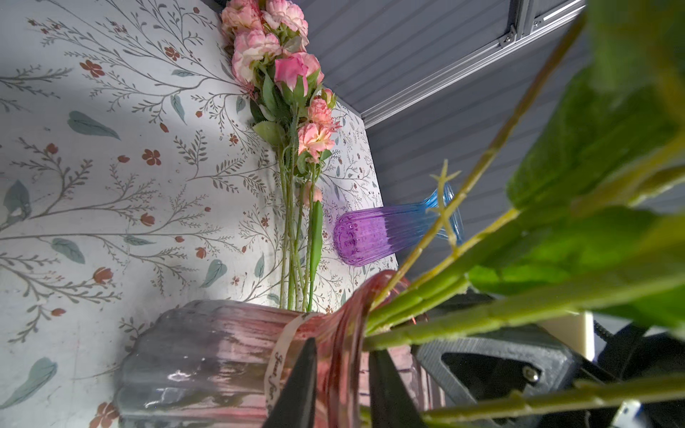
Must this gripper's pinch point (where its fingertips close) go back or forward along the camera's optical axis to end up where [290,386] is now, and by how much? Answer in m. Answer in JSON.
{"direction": "back", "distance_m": 0.025}

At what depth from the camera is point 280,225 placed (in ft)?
1.20

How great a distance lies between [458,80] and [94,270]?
841 millimetres

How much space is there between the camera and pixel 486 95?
26.08 inches

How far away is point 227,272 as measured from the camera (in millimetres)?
276

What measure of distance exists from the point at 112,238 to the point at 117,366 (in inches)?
3.67

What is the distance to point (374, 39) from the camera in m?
0.54

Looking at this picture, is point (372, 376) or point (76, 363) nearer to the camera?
point (372, 376)

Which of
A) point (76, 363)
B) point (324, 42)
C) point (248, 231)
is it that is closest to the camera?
point (76, 363)

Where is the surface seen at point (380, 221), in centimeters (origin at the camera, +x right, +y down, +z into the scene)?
(6.9, 1.1, 43.4)

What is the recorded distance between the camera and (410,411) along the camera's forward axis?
0.06 metres

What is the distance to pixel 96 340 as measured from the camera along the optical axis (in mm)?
178

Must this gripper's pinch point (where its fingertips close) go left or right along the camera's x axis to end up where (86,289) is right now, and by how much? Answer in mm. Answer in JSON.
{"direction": "left", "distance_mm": 192}

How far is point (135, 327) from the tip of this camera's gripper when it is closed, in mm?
203

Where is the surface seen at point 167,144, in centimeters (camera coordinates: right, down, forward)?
(-18.6, -6.9, 25.4)

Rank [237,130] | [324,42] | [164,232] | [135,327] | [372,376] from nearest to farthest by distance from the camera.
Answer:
[372,376]
[135,327]
[164,232]
[237,130]
[324,42]

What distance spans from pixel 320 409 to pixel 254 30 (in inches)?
16.82

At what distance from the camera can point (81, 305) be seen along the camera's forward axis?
0.577 feet

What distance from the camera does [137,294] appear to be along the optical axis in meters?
0.20

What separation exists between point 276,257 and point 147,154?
18.2 centimetres

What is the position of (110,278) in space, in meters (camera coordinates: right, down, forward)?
(-0.187, 0.048, 0.192)

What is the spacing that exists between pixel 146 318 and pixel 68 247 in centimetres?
7.5

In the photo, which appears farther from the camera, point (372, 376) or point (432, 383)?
point (432, 383)

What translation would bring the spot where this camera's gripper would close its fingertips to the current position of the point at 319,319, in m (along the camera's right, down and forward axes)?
(-0.012, 0.005, 0.043)

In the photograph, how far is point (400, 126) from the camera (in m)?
0.79

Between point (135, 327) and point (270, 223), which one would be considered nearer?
point (135, 327)

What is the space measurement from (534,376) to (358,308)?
113 mm
